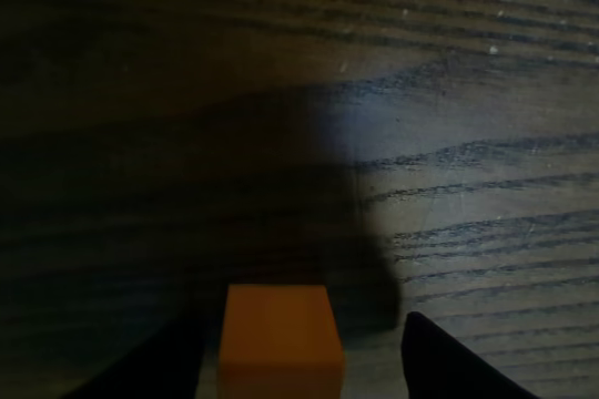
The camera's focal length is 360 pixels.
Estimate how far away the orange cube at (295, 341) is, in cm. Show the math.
Physical size ≈ 2.4 cm
Edge pixels: (221, 341), (339, 341)
Apparent size = 339 − 221 = 118 px
Distance = focal length × physical size / apparent size = 360 × 2.4 / 118 = 7.3 cm
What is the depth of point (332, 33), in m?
0.074
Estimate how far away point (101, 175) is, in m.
0.080
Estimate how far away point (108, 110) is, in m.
0.076
